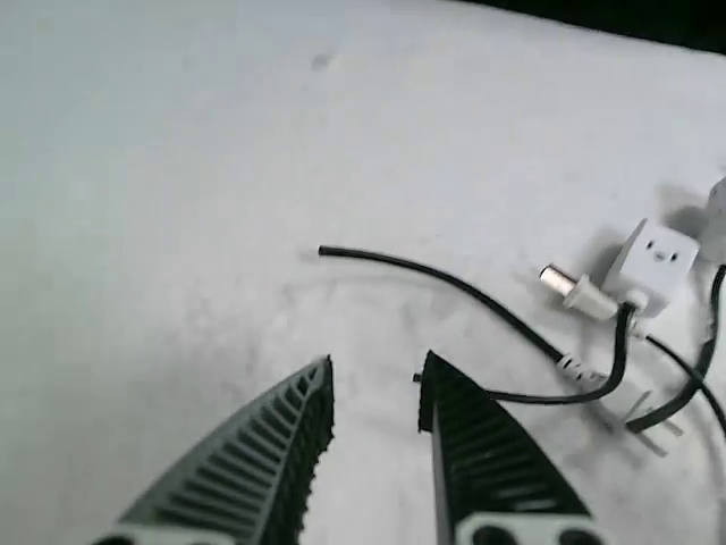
The depth of the white cube socket located at (649, 259) is twenty-one centimetres.
In camera coordinates, the white connector located at (573, 291) has a depth of twenty-one centimetres.
The depth at the surface at (610, 70) is twenty-nine centimetres.
As the crow flies, the white cube socket located at (649, 259) to the surface at (643, 86) is twelve centimetres.
Looking through the camera, the surface at (703, 417) is about twenty centimetres away.
